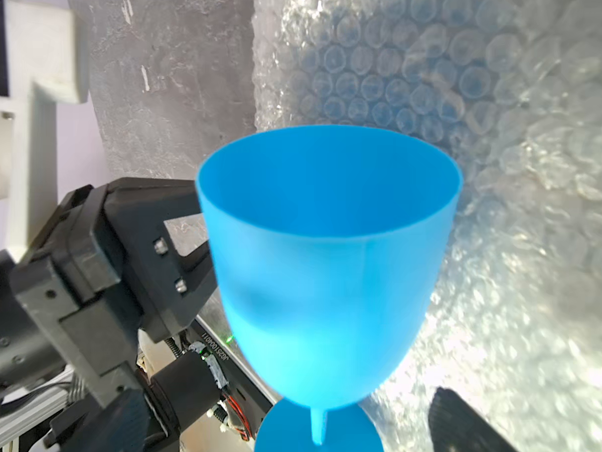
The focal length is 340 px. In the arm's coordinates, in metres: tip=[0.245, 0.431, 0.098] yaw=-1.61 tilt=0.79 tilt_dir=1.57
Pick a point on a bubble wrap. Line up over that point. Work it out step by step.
Bubble wrap: at (562, 52)
Going straight down, the gripper lands at: (315, 382)
Gap right in the picture ~ 0.023 m
Gap up in the picture ~ 0.085 m
Picture right, in the arm's axes = (cos(yaw), sin(yaw)) = (cos(-1.61), sin(-1.61)) = (-0.039, -0.999)
Picture up, in the arm's axes = (-sin(yaw), cos(yaw)) = (0.999, -0.039)
Move = gap right * picture right + gap up * picture up = 0.023 * (-0.039, -0.999) + 0.085 * (0.999, -0.039) = (0.084, -0.026) m
Target = tip + move = (0.245, 0.431) + (0.084, -0.026) = (0.329, 0.405) m
Length of the move = sqrt(0.084**2 + (-0.026)**2) = 0.088 m
Lined up already (within 0.02 m)? 0.088 >= 0.02, so no
